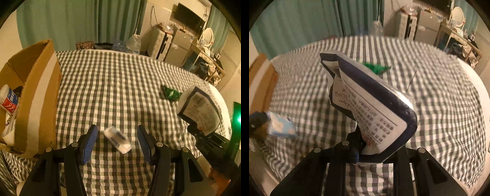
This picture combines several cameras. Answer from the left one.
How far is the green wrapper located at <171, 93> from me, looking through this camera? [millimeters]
257 mm
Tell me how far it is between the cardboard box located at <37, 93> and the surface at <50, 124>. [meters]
0.071 m
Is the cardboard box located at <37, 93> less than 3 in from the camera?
no
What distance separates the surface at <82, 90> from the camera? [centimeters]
25.1 cm
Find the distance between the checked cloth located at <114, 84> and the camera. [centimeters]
27.1 cm
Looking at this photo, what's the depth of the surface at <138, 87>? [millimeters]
277 mm
